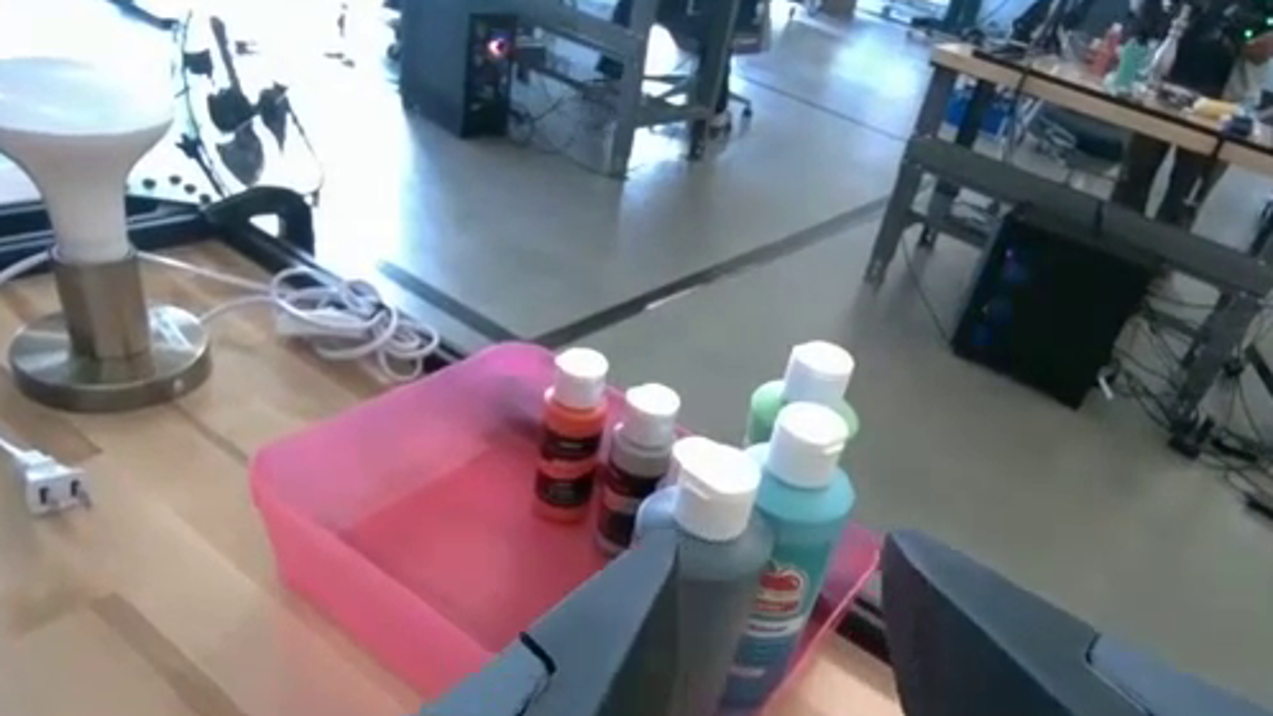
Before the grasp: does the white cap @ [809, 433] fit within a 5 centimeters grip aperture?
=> yes
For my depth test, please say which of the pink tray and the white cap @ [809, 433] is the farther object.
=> pink tray
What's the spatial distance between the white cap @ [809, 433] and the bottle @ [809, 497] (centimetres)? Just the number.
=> 2.5
